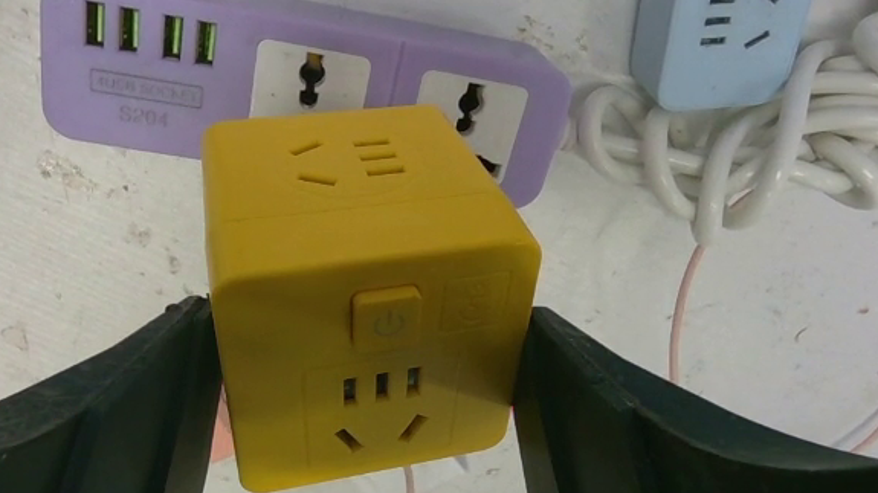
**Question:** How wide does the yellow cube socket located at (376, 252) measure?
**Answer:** 0.057 meters

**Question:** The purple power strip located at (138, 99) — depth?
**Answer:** 0.198 meters

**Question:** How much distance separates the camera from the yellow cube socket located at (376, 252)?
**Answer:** 0.111 meters

